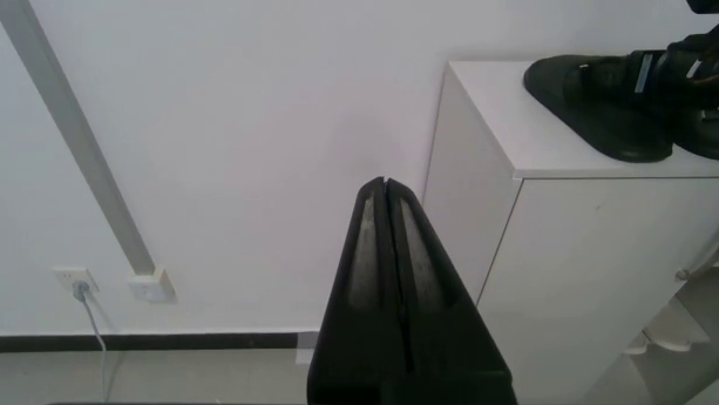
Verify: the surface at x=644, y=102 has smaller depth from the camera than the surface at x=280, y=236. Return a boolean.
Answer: true
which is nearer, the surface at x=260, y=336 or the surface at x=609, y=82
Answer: the surface at x=609, y=82
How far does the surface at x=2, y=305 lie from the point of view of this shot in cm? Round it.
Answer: 95 centimetres
